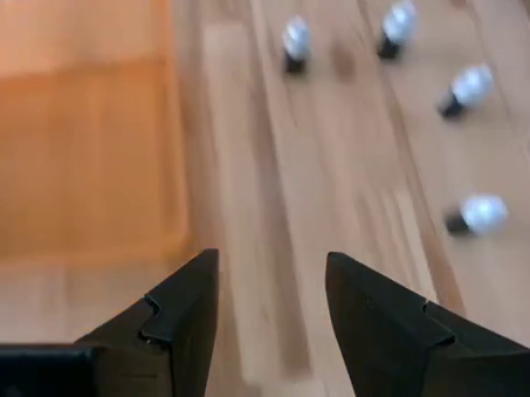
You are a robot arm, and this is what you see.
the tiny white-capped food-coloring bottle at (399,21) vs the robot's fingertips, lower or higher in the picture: higher
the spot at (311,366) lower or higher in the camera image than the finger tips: lower
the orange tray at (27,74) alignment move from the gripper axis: left: 19.1 centimetres / up: 5.1 centimetres
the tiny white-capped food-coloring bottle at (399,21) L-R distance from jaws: right: 9.8 centimetres
